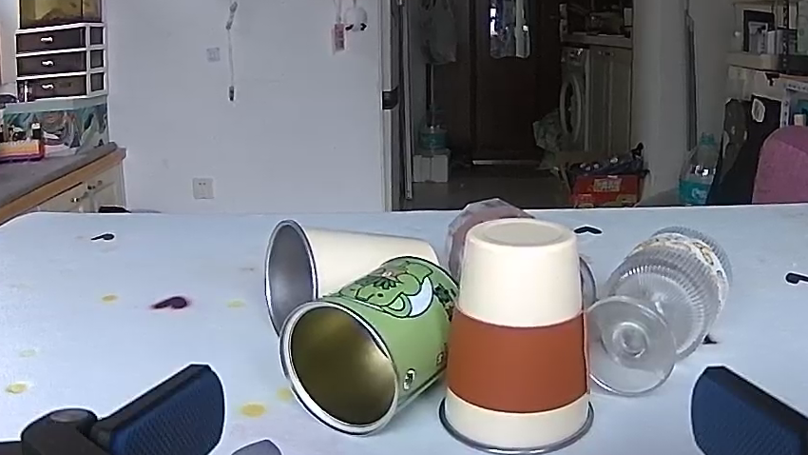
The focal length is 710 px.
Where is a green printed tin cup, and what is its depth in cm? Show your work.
Position in the image: (398, 346)
Endpoints: (347, 285), (408, 403)
Span in pixels = sqrt((408 - 347)^2 + (403 - 285)^2) = 133 px
Real span: about 6.6 cm
Distance from the camera = focal length * real span / span in pixels = 710 * 6.6 / 133 = 35.2 cm
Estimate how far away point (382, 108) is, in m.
2.662
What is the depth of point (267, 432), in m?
0.355
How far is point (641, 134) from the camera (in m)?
2.835
